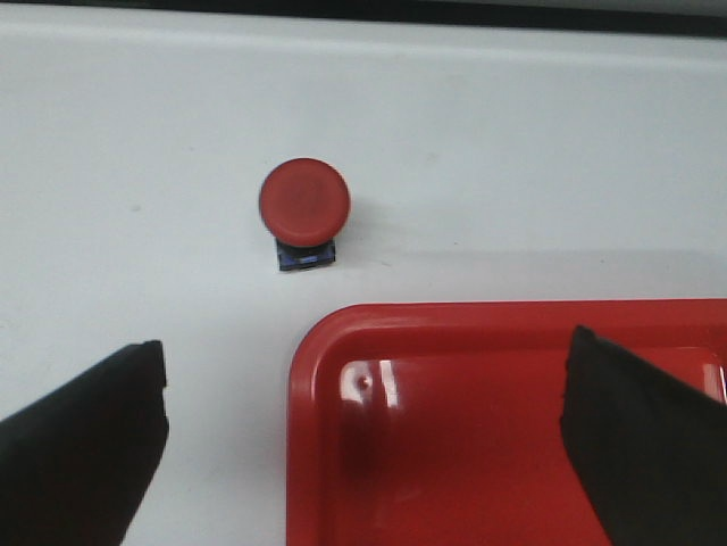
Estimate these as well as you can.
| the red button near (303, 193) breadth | 1.5 in |
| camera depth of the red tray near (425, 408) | 11.6 in |
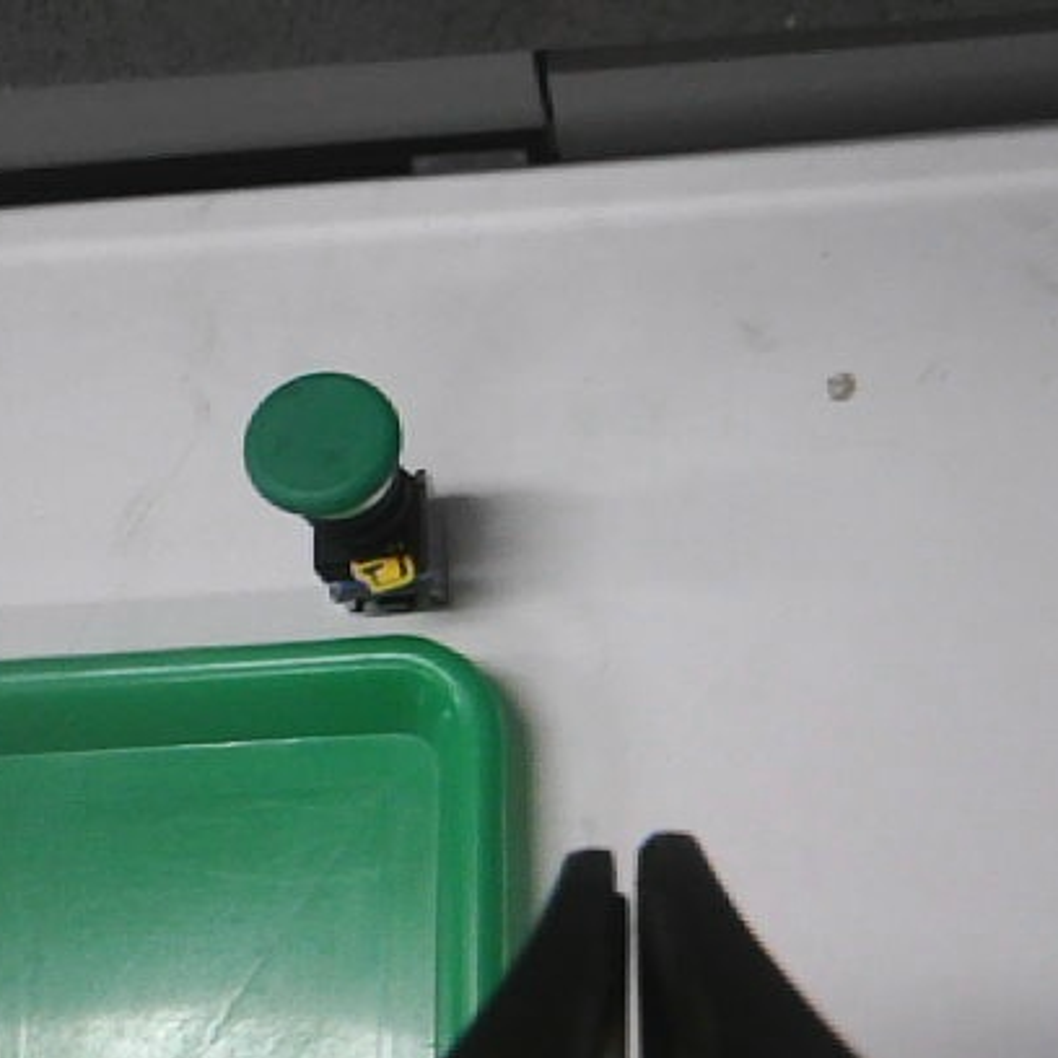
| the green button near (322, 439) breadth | 1.5 in |
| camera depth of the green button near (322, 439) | 12.0 in |
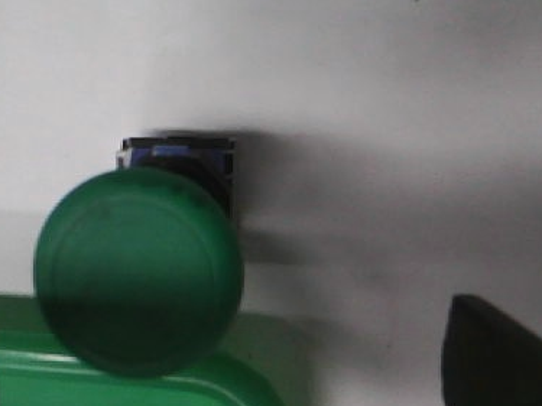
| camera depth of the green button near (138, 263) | 5.0 in |
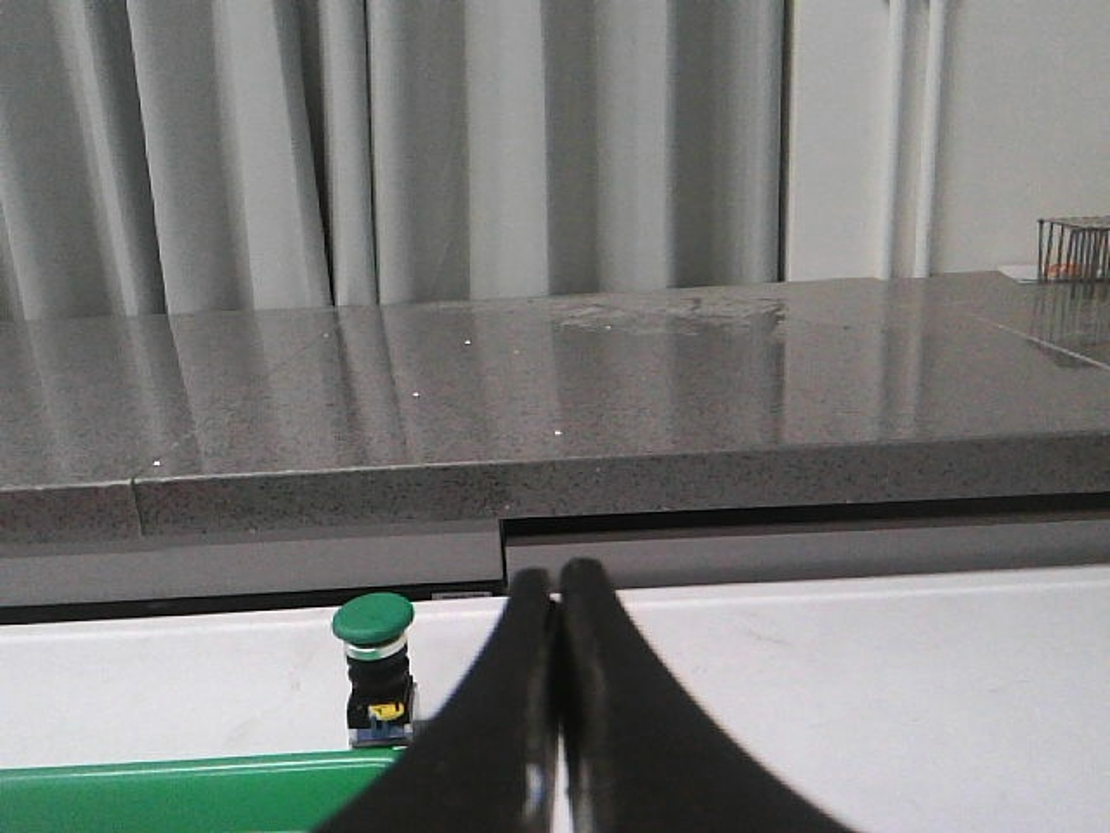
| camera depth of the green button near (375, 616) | 15.9 in |
